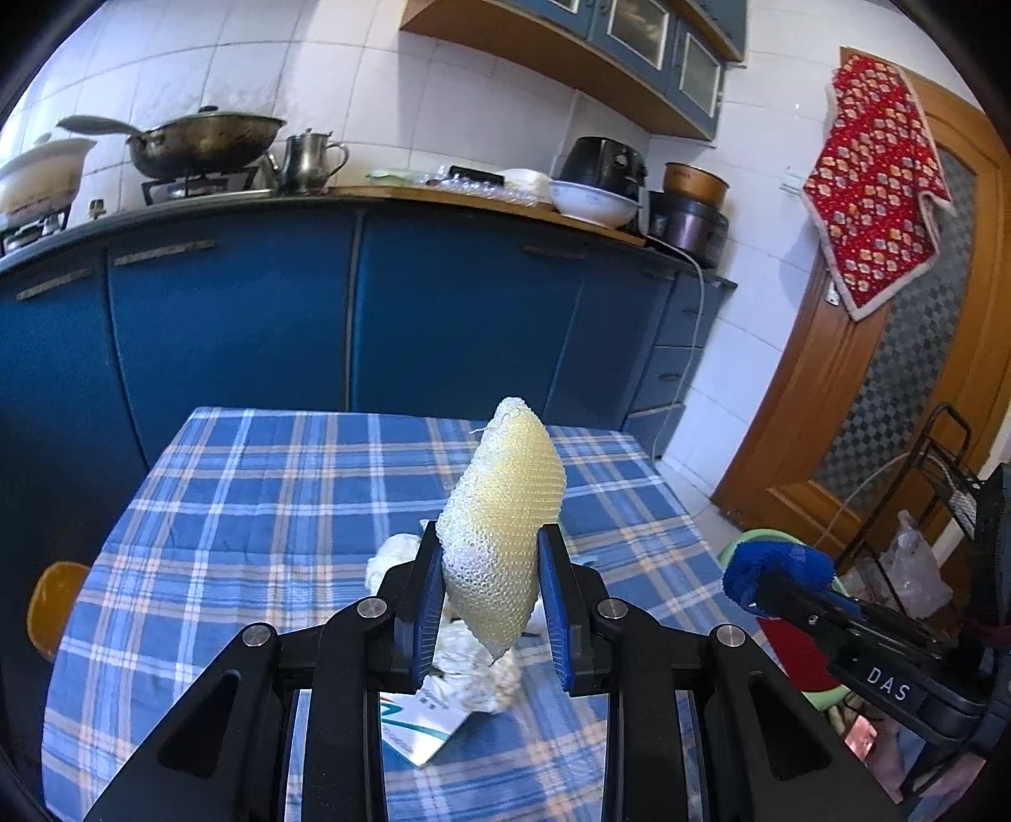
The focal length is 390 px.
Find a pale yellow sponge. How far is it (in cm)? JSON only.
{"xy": [510, 489], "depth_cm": 11.6}
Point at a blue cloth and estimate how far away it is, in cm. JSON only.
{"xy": [261, 515], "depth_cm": 28.0}
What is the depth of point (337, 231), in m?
0.459
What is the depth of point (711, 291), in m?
1.104
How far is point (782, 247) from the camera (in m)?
0.943
